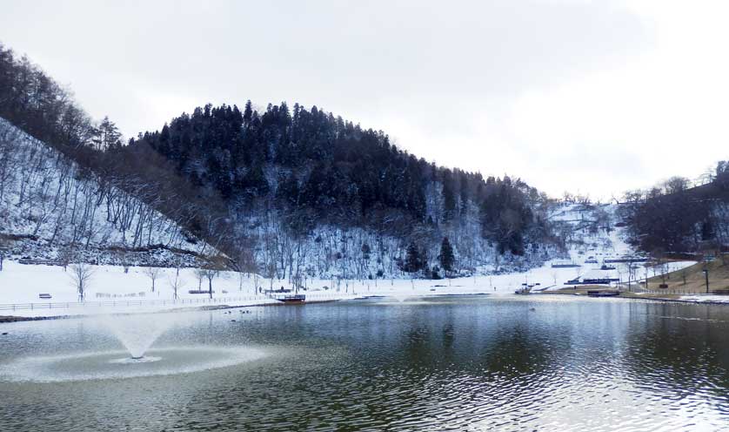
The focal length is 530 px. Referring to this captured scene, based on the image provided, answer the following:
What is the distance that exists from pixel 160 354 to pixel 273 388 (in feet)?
53.0

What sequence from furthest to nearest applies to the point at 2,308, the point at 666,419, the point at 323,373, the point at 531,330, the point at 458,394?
the point at 2,308
the point at 531,330
the point at 323,373
the point at 458,394
the point at 666,419

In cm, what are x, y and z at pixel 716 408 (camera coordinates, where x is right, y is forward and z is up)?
(1539, 2306, -843)

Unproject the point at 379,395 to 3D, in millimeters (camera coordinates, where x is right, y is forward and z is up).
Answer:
(762, 26391, -8991)

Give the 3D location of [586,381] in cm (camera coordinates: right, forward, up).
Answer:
(1229, 2916, -912)

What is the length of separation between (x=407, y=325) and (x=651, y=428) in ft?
131

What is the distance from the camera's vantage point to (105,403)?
83.3 feet

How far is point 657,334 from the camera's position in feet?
157

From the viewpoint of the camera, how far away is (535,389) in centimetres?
2727

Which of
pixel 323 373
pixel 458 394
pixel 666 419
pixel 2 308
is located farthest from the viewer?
pixel 2 308

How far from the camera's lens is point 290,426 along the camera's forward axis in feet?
70.4

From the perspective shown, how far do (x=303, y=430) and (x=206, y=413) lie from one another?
5324mm

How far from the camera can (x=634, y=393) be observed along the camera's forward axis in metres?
26.3

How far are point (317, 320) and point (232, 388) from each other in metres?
39.4

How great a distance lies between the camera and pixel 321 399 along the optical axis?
84.9 ft

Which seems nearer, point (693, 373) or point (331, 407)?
point (331, 407)

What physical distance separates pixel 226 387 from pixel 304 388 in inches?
169

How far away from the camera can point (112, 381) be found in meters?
30.4

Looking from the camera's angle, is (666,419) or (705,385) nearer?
(666,419)

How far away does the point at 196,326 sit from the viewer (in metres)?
59.4

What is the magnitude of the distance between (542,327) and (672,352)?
1787 cm

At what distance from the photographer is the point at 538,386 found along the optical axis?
28.1 meters
